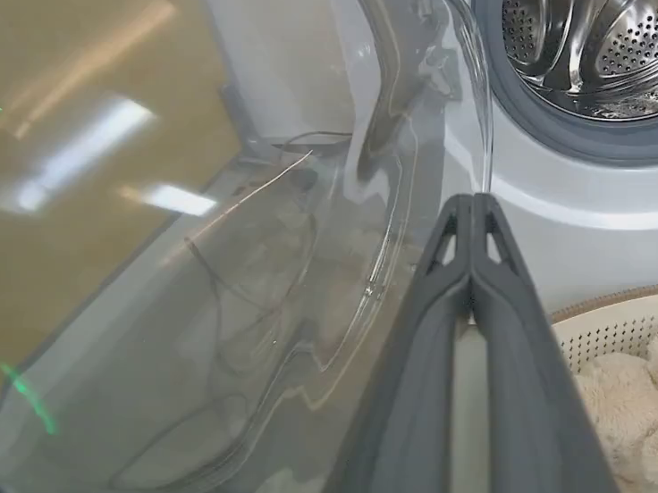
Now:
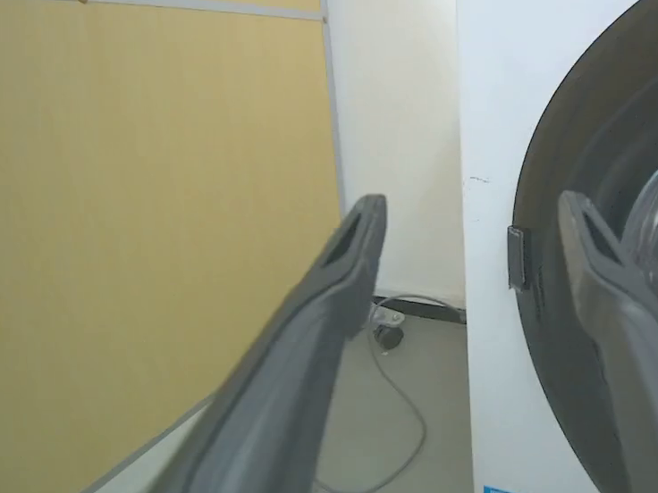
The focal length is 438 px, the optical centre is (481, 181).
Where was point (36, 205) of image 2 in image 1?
out of view
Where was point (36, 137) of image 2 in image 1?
out of view
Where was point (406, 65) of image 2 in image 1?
out of view
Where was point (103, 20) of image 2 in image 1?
out of view
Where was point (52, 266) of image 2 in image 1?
out of view
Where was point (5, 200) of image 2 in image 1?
out of view
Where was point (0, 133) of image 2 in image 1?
out of view
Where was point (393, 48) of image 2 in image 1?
out of view
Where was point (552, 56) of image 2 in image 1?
out of view
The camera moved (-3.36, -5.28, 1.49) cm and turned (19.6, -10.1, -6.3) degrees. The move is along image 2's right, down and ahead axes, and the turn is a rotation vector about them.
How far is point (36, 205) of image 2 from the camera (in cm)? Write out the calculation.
Same point in image 1: out of view, so can't triangulate
Depth: about 53.1 cm
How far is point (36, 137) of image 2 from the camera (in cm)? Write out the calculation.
Same point in image 1: out of view, so can't triangulate
Depth: about 51.8 cm
